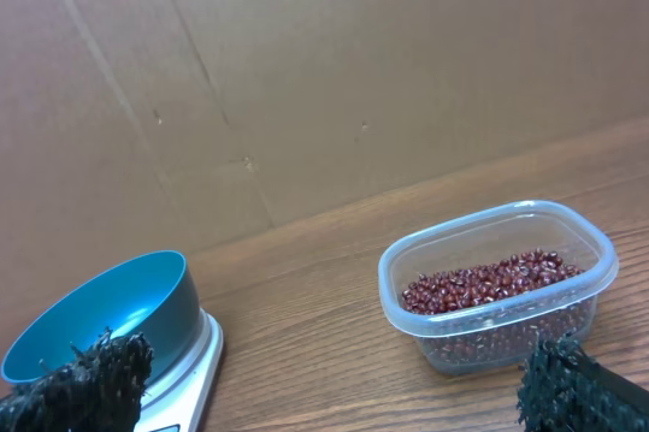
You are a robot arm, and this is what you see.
Input: Pushing it toward the image centre, which direction does the bowl at (134, 300) go: left or right?
[A] right
[B] left
Output: [A] right
Input: Compared with the right side of the image, does the left side show more or less of the bowl at (134, 300)?
[A] more
[B] less
Output: [A] more
